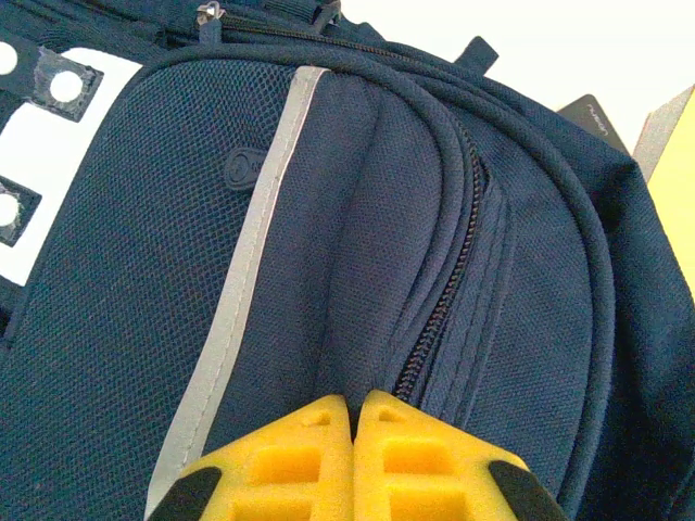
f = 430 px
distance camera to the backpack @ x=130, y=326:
111 mm
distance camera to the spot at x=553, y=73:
350 mm
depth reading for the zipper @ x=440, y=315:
102 mm
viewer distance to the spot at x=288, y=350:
107 mm
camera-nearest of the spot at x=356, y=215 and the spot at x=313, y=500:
the spot at x=313, y=500
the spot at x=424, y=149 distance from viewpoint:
107 mm
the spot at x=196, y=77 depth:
120 mm
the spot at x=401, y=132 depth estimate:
109 mm
